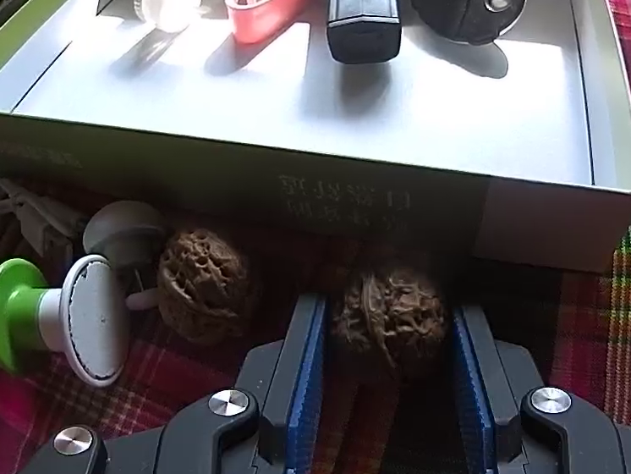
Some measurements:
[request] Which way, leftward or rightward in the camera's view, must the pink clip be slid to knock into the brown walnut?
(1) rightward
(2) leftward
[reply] (1) rightward
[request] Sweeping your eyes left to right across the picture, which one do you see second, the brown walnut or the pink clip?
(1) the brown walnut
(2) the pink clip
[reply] (1) the brown walnut
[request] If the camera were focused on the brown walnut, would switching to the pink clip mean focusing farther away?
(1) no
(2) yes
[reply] (2) yes
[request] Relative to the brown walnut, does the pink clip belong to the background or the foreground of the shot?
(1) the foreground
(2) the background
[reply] (2) the background
